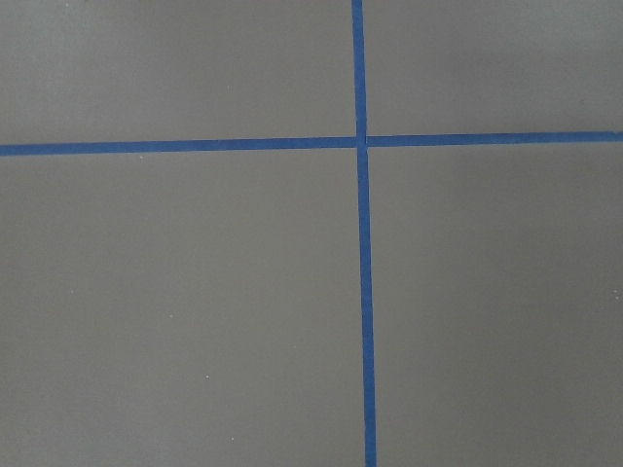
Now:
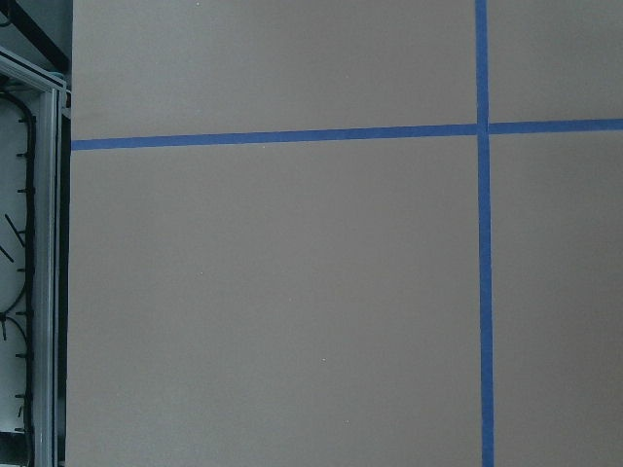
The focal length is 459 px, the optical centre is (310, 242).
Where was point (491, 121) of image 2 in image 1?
[369, 134]
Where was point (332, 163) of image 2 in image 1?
[214, 175]
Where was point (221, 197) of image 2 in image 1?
[94, 210]
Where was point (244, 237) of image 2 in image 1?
[121, 253]
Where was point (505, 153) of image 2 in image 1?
[383, 165]
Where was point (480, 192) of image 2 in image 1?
[360, 202]
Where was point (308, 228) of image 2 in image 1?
[190, 241]
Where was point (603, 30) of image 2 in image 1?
[466, 51]
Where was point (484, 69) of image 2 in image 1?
[361, 83]
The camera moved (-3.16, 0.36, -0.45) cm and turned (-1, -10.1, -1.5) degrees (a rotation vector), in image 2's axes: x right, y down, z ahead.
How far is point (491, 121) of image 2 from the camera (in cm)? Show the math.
Same point in image 1: (369, 134)
Lens distortion: small
With the camera's turn undone = (369, 134) rotated by (1, 10.1, 1.5) degrees = (458, 124)
Parallax in x = 458 - 491 = -33 px
Pixels from centre = 458 - 310 = 148 px
Depth = (focal length · move right - pixels from centre · move ahead) / parallax = (459 · (-3.16) - 148 · (-0.45)) / (-33) = (-1450.44 - (-66.6)) / (-33) = -1383.84 / (-33) = 41.9 cm
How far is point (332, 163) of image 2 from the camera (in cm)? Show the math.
Same point in image 1: (214, 175)
Lens distortion: small
With the camera's turn undone = (214, 175) rotated by (1, 10.1, 1.5) degrees = (298, 167)
Parallax in x = 298 - 332 = -34 px
Pixels from centre = 298 - 310 = -12 px
Depth = (focal length · move right - pixels from centre · move ahead) / parallax = (459 · (-3.16) - (-12) · (-0.45)) / (-34) = (-1450.44 - 5.4) / (-34) = -1455.84 / (-34) = 42.8 cm
